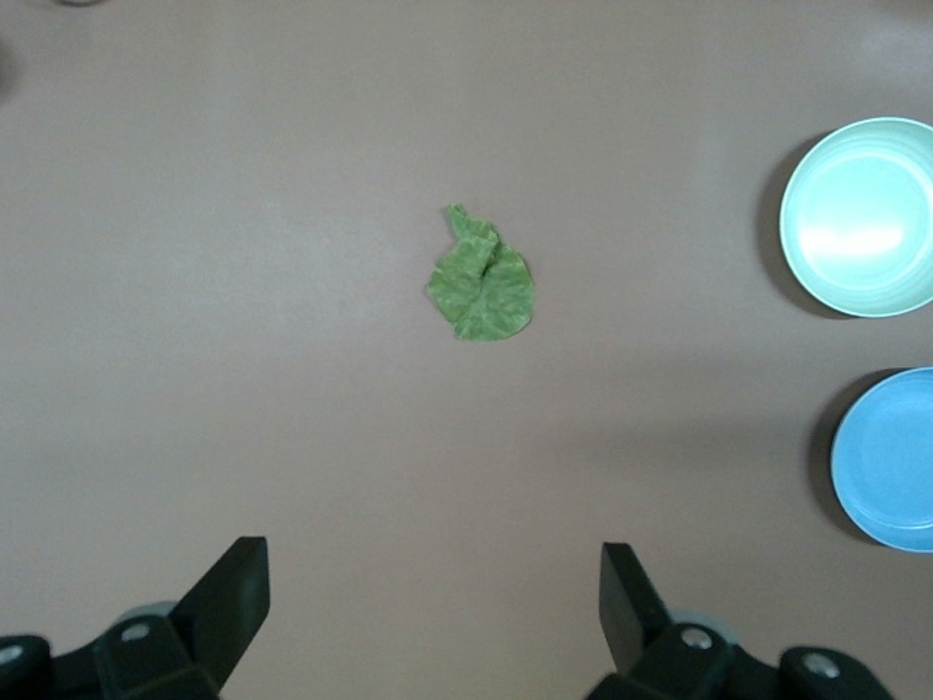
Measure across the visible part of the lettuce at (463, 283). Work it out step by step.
True size ≈ 10.0 cm
Edge pixels: (436, 304), (511, 249)
Size in pixels = √((511 - 436)² + (304 - 249)²) = 93 px
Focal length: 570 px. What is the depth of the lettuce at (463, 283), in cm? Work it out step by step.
Depth = focal length · true size / size in pixels = 570 · 10.0 / 93 = 61.3 cm
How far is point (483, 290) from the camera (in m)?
0.609
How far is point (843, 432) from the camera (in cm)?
59.1
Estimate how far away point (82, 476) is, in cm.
64.8
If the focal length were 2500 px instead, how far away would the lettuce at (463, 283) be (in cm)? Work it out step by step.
Depth = focal length · true size / size in pixels = 2500 · 10.0 / 93 = 268.8 cm
